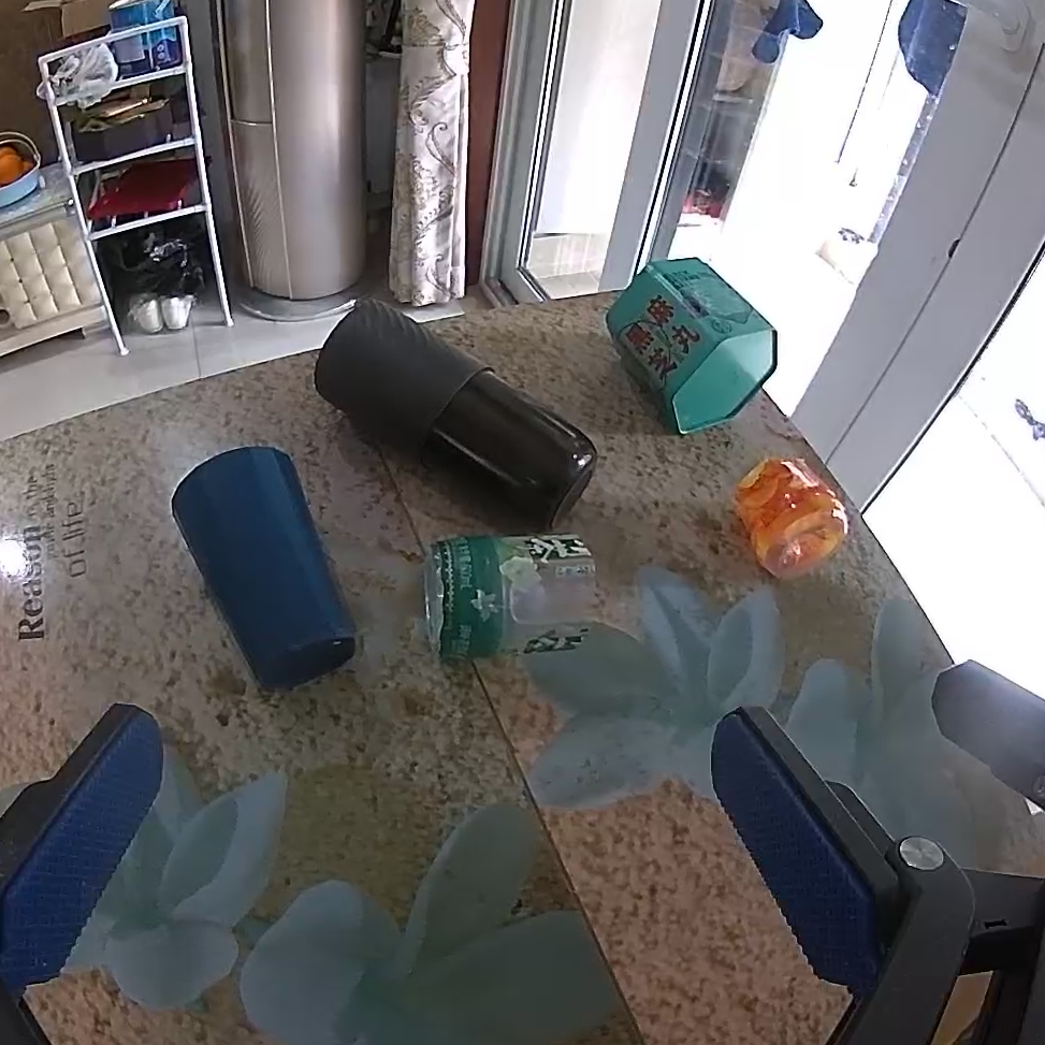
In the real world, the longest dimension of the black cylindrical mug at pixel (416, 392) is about 7.2 inches.
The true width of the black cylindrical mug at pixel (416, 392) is 2.6 inches.
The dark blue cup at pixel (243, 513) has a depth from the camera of 12.9 inches.
